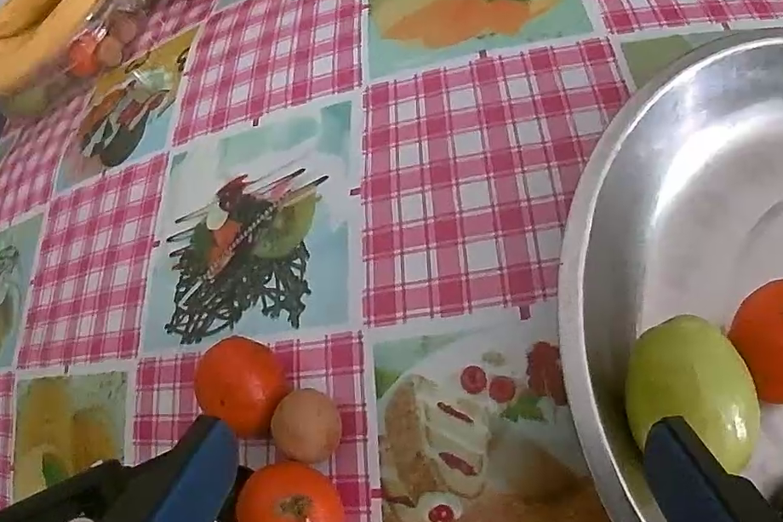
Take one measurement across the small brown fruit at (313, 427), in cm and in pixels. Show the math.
Physical size: about 2.4 cm
Edge pixels: (273, 414), (340, 436)
Size in pixels = sqrt((340 - 273)^2 + (436 - 414)^2) = 71 px
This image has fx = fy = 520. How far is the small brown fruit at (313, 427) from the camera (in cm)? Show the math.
Distance from the camera = focal length * physical size / size in pixels = 520 * 2.4 / 71 = 17.6 cm
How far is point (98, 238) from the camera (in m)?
0.266
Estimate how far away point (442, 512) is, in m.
0.167
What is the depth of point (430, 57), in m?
0.243
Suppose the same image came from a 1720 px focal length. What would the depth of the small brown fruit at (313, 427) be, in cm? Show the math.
Distance from the camera = focal length * physical size / size in pixels = 1720 * 2.4 / 71 = 58.1 cm
